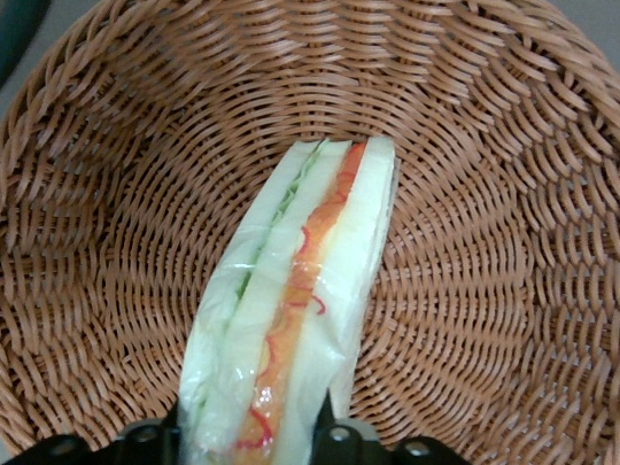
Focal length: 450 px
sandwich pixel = column 291, row 318
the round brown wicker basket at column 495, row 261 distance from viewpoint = 21.4 cm
